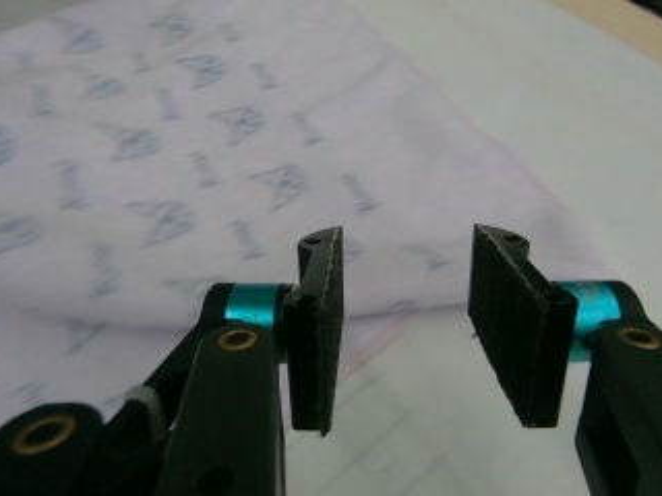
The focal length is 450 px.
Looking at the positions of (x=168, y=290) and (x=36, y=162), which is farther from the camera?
(x=36, y=162)

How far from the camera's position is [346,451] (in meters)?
0.169

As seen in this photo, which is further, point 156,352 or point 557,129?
point 557,129

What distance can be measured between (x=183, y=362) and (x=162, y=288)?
14.5 centimetres

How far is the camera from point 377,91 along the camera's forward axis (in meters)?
0.266

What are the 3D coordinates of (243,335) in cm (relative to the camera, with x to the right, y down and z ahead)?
(-1.4, 1.4, 7.2)

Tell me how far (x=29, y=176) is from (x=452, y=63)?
25.0 cm

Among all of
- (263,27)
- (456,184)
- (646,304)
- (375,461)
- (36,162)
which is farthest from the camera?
(263,27)

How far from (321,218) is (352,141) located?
2.08 inches

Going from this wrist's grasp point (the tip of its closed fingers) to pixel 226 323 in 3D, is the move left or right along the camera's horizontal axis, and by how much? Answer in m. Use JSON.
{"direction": "left", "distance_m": 0.035}

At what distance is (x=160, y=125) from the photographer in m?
0.263

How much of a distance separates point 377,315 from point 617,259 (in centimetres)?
11.6

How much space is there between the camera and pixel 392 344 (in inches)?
7.44

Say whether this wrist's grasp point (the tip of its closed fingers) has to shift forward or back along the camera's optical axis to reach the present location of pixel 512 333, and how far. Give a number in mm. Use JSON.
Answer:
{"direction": "back", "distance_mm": 28}

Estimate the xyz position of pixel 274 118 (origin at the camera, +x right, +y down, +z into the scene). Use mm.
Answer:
(-32, -74, 259)

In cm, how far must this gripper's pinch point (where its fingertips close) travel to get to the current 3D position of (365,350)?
8.5

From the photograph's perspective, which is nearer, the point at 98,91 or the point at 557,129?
the point at 557,129

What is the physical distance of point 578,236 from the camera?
0.682 feet

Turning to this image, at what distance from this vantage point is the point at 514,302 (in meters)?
0.083

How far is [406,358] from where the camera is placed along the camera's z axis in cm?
18.5

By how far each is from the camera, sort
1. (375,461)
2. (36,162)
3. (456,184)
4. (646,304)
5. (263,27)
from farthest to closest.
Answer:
(263,27)
(36,162)
(456,184)
(646,304)
(375,461)

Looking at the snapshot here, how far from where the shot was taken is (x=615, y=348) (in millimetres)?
64

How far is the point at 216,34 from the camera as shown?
0.303m

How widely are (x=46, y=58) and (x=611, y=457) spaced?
359 mm

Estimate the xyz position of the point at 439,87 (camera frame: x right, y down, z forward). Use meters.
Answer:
(0.065, -0.096, 0.265)

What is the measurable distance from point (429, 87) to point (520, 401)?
0.737 feet

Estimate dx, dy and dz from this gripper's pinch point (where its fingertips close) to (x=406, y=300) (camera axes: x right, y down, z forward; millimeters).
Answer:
(17, 17, 87)
